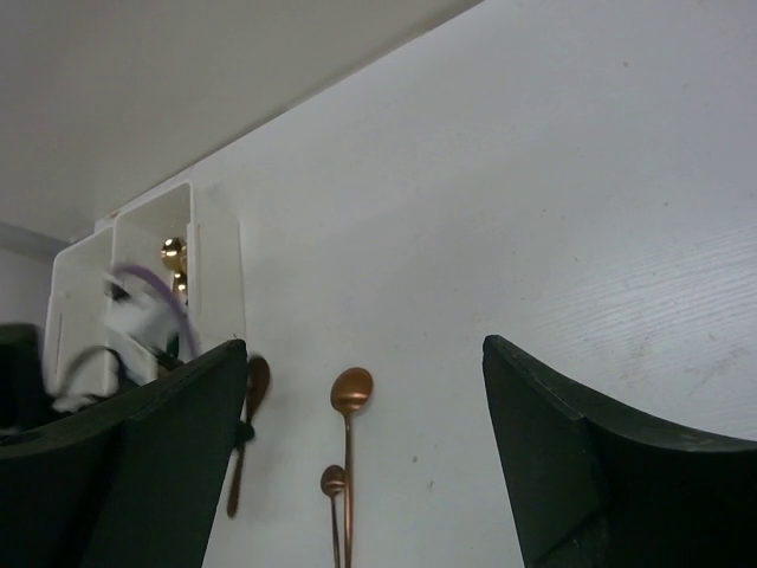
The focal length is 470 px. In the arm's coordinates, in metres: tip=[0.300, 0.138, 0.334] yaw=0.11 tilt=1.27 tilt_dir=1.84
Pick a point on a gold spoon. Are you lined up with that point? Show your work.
Gold spoon: pixel (350, 391)
Where the gripper would land if lowered vertically: (545, 418)
Error right in the picture: about -0.185 m
Error up in the picture: about 0.036 m
Picture right, in the arm's axes = (cos(yaw), sin(yaw)) = (cos(0.11), sin(0.11)) = (0.994, 0.110)
Picture up, in the arm's axes = (-sin(yaw), cos(yaw)) = (-0.110, 0.994)
Move = error right * picture right + error up * picture up = -0.185 * (0.994, 0.110) + 0.036 * (-0.110, 0.994) = (-0.188, 0.015) m
Target = tip + move = (0.300, 0.138) + (-0.188, 0.015) = (0.112, 0.153) m
Distance to move = sqrt((-0.188)^2 + 0.015^2) = 0.189 m
Lined up (within 0.02 m)? 0.189 >= 0.02, so no
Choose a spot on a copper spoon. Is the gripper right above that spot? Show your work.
Copper spoon: pixel (258, 379)
Where the gripper would land if lowered vertically: (545, 418)
Error right in the picture: about -0.321 m
Error up in the picture: about 0.062 m
Picture right, in the arm's axes = (cos(yaw), sin(yaw)) = (cos(0.11), sin(0.11)) = (0.994, 0.110)
Picture up, in the arm's axes = (-sin(yaw), cos(yaw)) = (-0.110, 0.994)
Move = error right * picture right + error up * picture up = -0.321 * (0.994, 0.110) + 0.062 * (-0.110, 0.994) = (-0.326, 0.026) m
Target = tip + move = (0.300, 0.138) + (-0.326, 0.026) = (-0.026, 0.164) m
Distance to move = sqrt((-0.326)^2 + 0.026^2) = 0.327 m
Lined up (within 0.02 m)? 0.327 >= 0.02, so no
